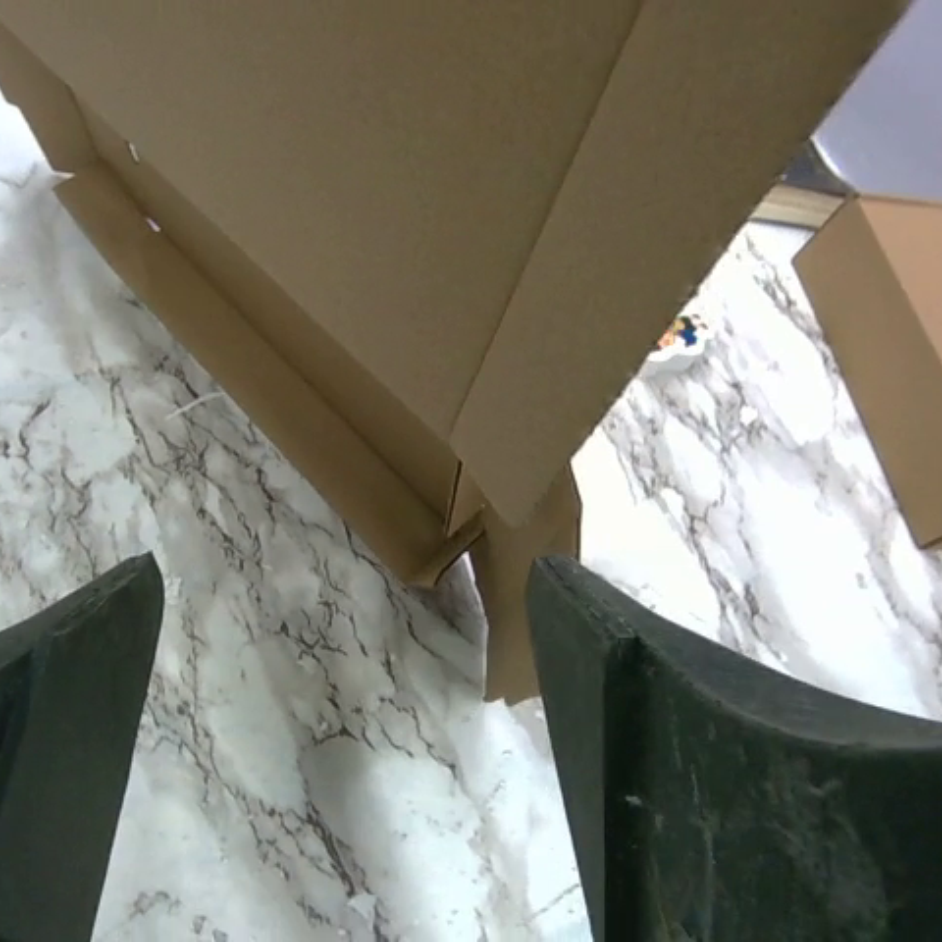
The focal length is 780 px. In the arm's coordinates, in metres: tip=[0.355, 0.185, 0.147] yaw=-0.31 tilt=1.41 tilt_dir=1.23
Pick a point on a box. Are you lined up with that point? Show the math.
Box: at (899, 275)
Spot straight below the gripper: (268, 721)
Gap right in the image ≈ 0.288 m
Gap up in the image ≈ 0.209 m
Image right, in the arm's axes = (cos(yaw), sin(yaw)) = (cos(-0.31), sin(-0.31)) = (0.952, -0.305)
Image up, in the arm's axes = (-sin(yaw), cos(yaw)) = (0.305, 0.952)
Move = gap right * image right + gap up * image up = 0.288 * (0.952, -0.305) + 0.209 * (0.305, 0.952) = (0.338, 0.111) m
Goal = tip + move = (0.355, 0.185) + (0.338, 0.111) = (0.693, 0.296) m
Distance to move = sqrt(0.338^2 + 0.111^2) = 0.356 m
Lined up (within 0.02 m)? 0.356 >= 0.02, so no
